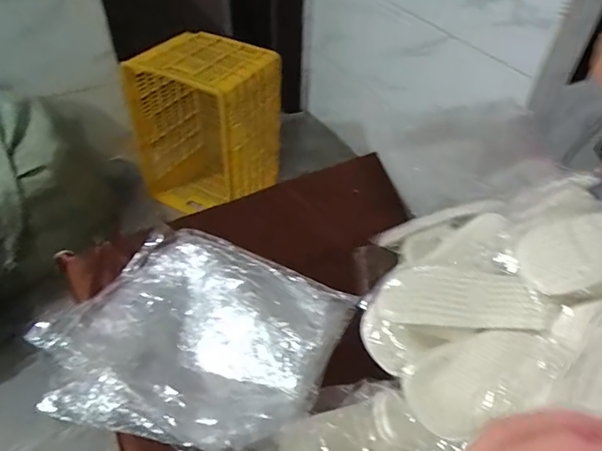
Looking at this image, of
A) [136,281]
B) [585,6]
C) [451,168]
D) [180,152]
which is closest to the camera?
[136,281]

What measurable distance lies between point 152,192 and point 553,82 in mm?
1576

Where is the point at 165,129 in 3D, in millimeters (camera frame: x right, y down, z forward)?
(-573, -408, 1951)

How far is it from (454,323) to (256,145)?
1.406 metres

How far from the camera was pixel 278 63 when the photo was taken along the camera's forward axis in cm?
170.3

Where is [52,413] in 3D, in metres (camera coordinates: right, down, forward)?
(-0.345, 0.261, 0.641)

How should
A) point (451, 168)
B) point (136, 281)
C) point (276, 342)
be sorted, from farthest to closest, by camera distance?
point (451, 168) → point (136, 281) → point (276, 342)

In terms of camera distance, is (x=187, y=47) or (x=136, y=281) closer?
(x=136, y=281)

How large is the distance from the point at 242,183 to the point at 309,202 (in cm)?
85.0

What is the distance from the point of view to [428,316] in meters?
0.561

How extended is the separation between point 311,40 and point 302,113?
1.415 ft

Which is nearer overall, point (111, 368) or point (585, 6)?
point (111, 368)

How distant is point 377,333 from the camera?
2.074 feet

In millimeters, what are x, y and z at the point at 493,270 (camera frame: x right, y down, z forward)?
(264, 62, 632)

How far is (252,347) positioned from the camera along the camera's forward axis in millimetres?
637

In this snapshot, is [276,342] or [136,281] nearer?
[276,342]

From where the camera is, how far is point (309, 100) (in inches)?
104.62

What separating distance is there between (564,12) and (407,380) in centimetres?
122.8

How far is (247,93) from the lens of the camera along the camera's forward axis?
164.6cm

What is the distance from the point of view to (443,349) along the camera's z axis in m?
0.531

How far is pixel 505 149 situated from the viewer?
111.7 cm

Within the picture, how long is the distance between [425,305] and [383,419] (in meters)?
0.149

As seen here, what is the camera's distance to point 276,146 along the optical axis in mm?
1999
